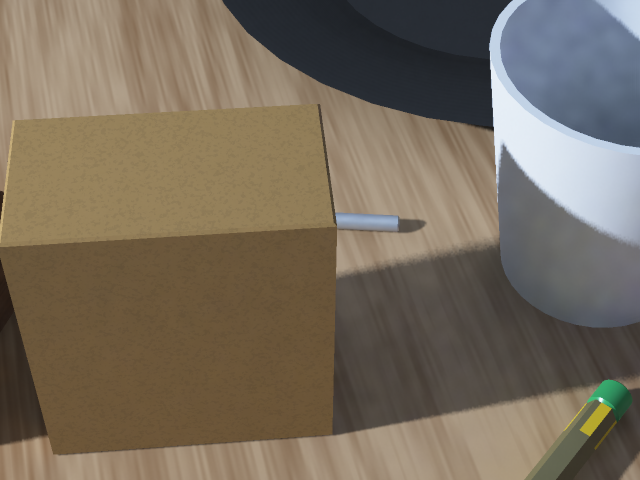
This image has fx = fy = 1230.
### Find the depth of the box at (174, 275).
Somewhere near 312 millimeters.

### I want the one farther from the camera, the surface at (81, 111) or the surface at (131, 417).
The surface at (81, 111) is further.

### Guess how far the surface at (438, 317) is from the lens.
Maybe 403 millimeters.

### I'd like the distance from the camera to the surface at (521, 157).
Somewhere near 358 millimeters.

